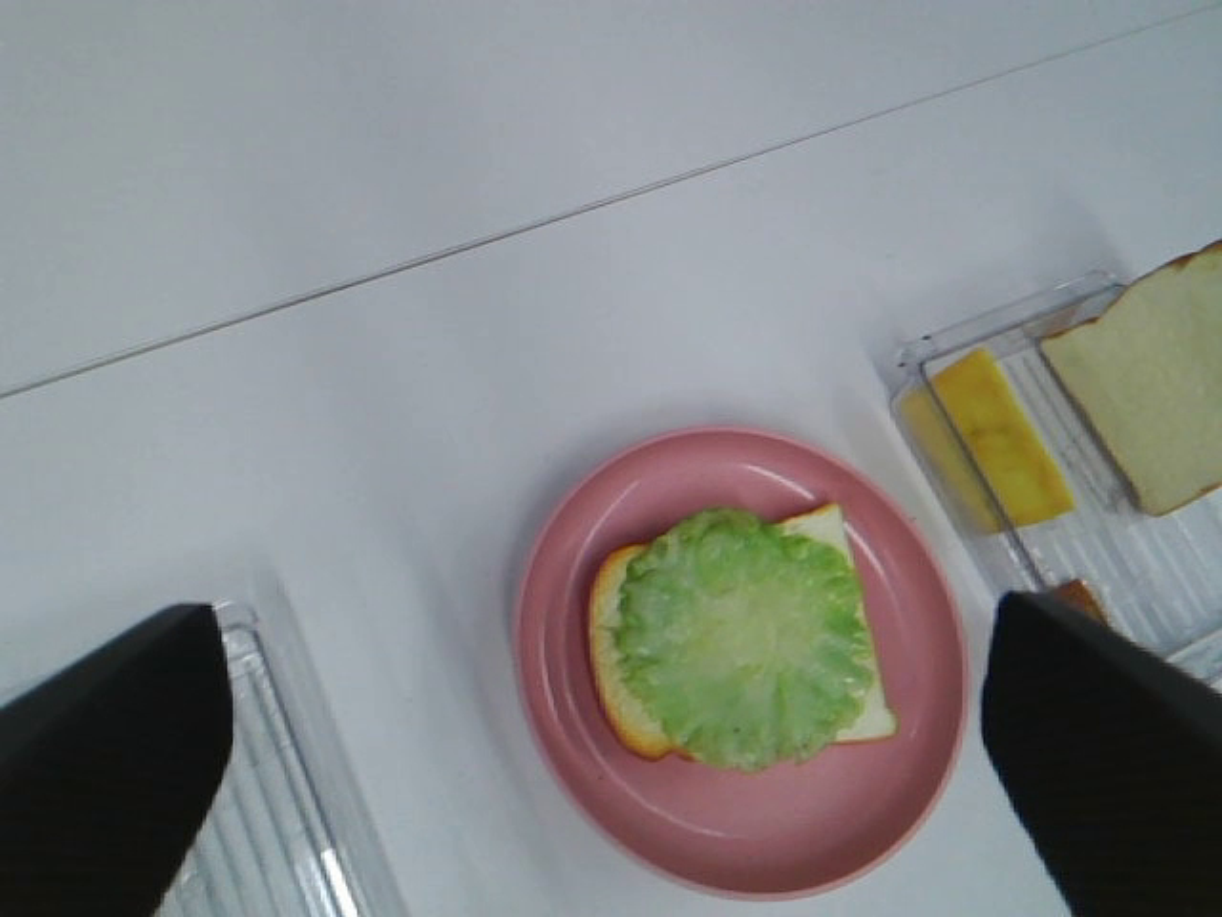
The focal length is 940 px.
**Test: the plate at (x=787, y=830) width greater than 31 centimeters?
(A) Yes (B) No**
B

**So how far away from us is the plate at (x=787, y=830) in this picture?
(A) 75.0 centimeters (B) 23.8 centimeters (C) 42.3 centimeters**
C

